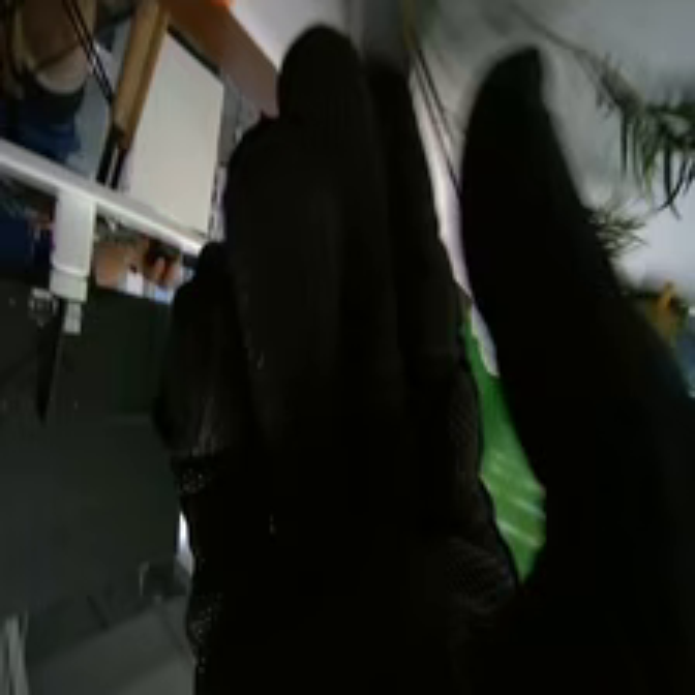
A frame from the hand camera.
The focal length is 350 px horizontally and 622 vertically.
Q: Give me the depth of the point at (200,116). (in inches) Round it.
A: The point at (200,116) sits 80 inches from the camera.
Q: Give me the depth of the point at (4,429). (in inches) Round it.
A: The point at (4,429) sits 23 inches from the camera.
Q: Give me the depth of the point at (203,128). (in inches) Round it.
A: The point at (203,128) sits 80 inches from the camera.
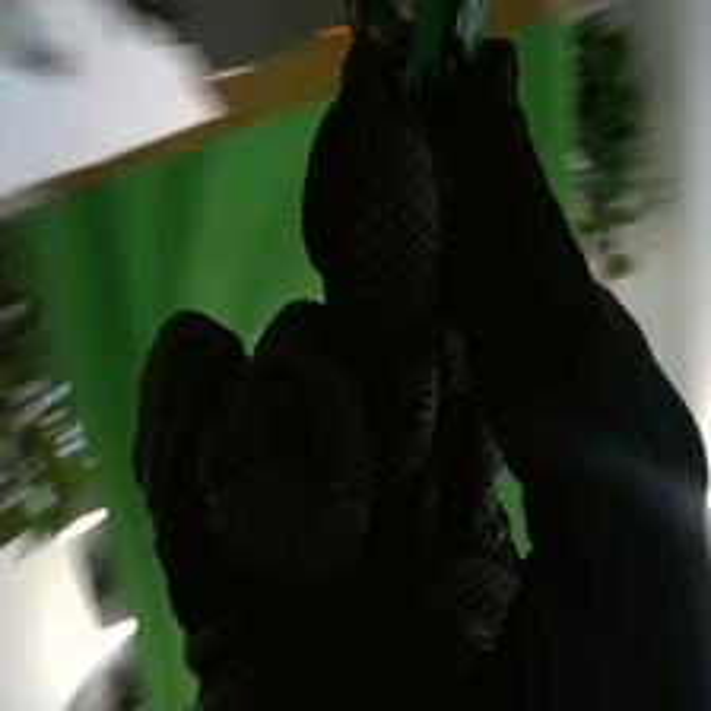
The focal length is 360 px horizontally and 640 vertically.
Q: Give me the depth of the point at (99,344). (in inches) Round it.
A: The point at (99,344) sits 47 inches from the camera.
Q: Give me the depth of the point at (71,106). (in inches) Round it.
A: The point at (71,106) sits 11 inches from the camera.
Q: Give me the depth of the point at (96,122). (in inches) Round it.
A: The point at (96,122) sits 12 inches from the camera.
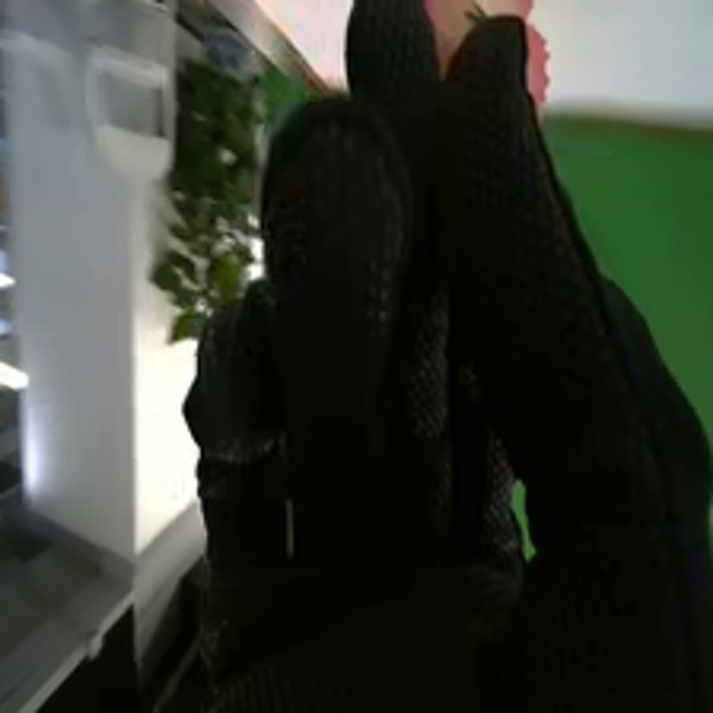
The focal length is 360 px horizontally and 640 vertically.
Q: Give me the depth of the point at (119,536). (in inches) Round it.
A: The point at (119,536) sits 107 inches from the camera.
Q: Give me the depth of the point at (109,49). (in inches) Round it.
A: The point at (109,49) sits 86 inches from the camera.
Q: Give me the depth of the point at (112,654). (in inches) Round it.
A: The point at (112,654) sits 102 inches from the camera.
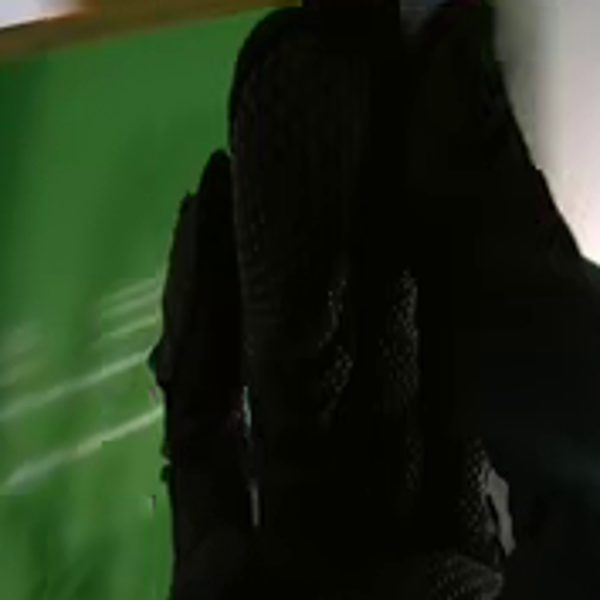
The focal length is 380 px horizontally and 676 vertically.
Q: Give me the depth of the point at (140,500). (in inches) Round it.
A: The point at (140,500) sits 47 inches from the camera.
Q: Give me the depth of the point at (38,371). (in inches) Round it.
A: The point at (38,371) sits 43 inches from the camera.
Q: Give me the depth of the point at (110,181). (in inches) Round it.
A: The point at (110,181) sits 44 inches from the camera.
